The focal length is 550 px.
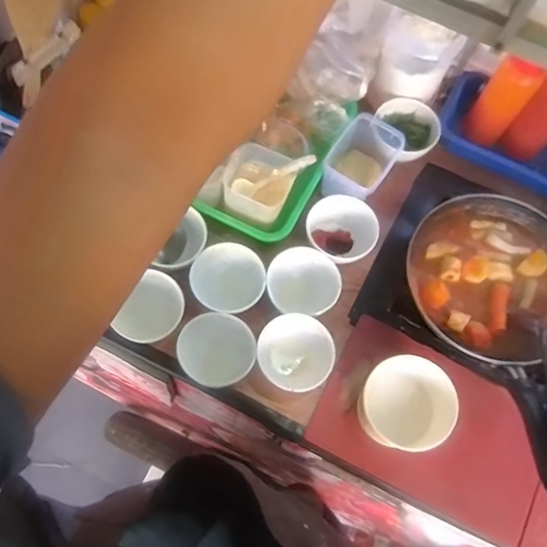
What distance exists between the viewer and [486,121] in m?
0.849

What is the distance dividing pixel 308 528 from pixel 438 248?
1.585 ft

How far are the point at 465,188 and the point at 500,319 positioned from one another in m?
0.208

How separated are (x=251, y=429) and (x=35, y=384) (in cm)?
60.6

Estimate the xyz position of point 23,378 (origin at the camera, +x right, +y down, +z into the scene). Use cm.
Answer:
(-10.9, 4.6, 22.9)

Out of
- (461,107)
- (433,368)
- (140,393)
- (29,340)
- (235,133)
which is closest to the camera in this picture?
(29,340)

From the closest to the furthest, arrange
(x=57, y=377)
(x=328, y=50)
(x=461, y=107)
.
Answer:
(x=57, y=377) < (x=328, y=50) < (x=461, y=107)

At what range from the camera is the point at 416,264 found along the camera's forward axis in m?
0.760

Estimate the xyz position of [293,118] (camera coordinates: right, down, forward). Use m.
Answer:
(0.027, -0.221, 0.827)

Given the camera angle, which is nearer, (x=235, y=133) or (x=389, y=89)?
(x=235, y=133)

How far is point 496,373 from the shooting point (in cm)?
72.7

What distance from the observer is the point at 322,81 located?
0.803m

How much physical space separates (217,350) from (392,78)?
45.3cm

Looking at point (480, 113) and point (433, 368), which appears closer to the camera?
point (433, 368)

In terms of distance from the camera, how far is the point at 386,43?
82.0cm

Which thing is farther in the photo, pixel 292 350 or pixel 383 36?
pixel 383 36

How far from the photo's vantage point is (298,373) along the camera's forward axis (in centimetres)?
67.1

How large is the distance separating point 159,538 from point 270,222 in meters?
0.494

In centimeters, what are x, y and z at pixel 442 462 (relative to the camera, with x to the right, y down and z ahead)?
(21.4, 24.0, 69.4)

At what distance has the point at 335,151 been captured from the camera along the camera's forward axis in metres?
0.774

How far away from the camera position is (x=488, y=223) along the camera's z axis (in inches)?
31.77

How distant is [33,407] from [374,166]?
0.668m

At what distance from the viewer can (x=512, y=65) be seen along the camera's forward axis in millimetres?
775
